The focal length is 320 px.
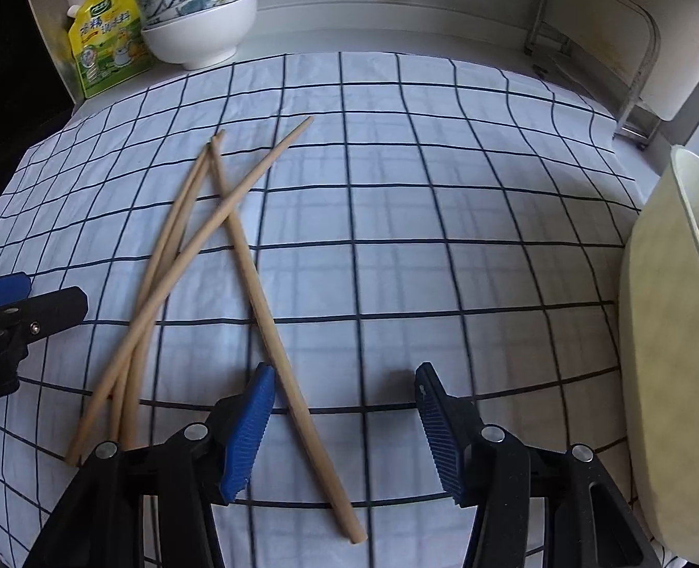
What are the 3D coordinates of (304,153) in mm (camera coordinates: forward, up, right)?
(185, 82, -28)

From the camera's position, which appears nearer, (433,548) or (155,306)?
(433,548)

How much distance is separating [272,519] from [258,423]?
46 millimetres

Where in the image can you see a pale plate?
(668,359)

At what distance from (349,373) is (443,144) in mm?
159

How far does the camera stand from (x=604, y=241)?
0.159 m

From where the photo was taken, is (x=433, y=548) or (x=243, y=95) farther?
(x=243, y=95)

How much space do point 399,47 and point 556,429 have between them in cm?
38.6

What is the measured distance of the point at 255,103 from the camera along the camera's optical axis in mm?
213

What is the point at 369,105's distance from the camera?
0.211 m

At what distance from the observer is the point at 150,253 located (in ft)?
0.497

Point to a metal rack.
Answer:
(647,65)

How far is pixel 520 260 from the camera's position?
151 mm

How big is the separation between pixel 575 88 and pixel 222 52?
1.364ft

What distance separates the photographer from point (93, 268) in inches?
5.79

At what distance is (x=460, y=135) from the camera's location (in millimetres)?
199

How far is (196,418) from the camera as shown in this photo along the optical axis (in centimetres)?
11.3

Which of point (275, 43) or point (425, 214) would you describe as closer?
point (425, 214)

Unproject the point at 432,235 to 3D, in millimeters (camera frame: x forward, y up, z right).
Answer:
(157, 25, 42)
